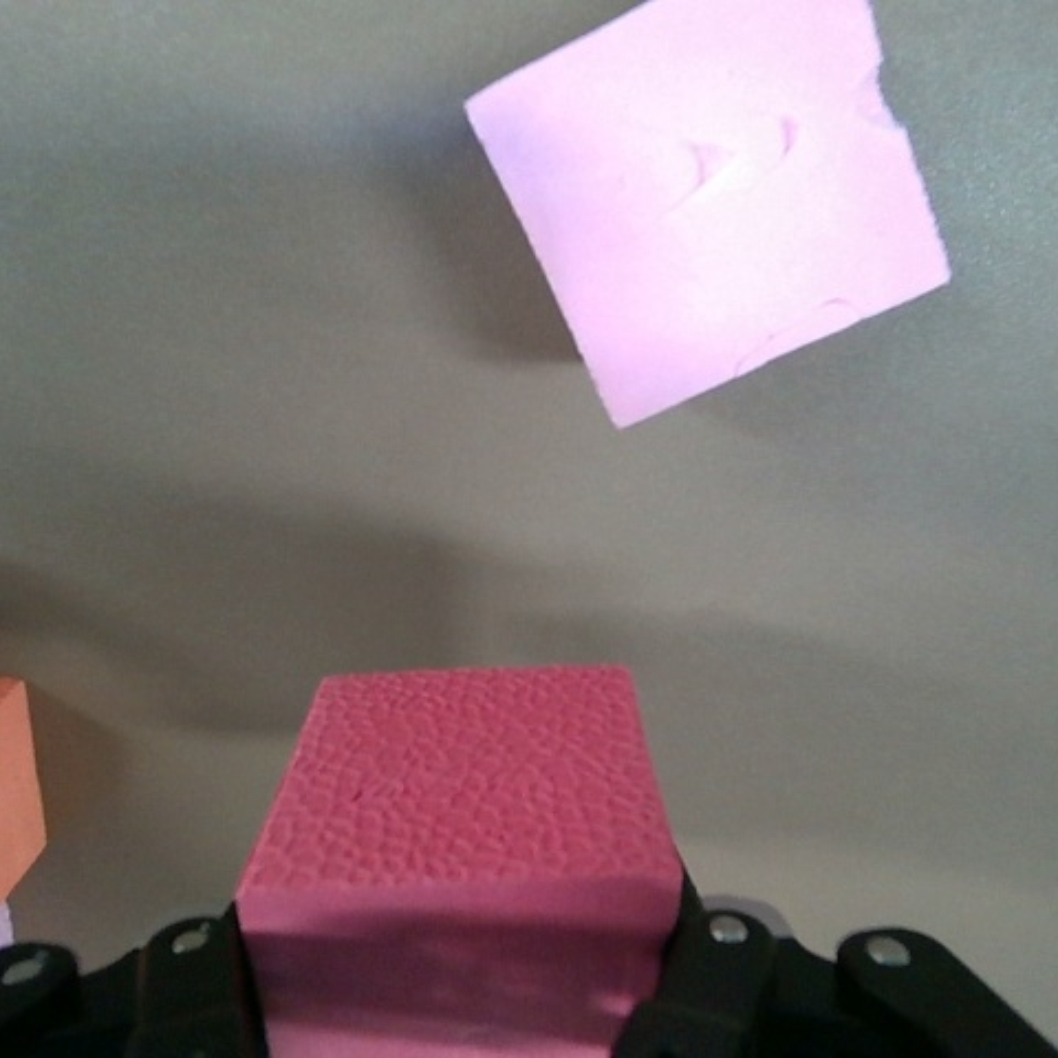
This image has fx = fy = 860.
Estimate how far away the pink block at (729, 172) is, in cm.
13.4
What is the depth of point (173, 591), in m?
0.231
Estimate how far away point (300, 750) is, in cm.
14.1
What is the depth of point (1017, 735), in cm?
24.4
